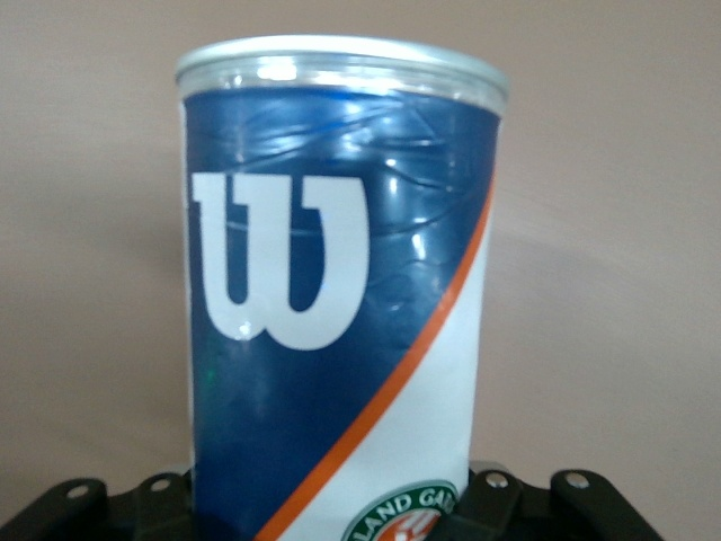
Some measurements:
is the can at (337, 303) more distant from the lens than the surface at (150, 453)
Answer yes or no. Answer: No.
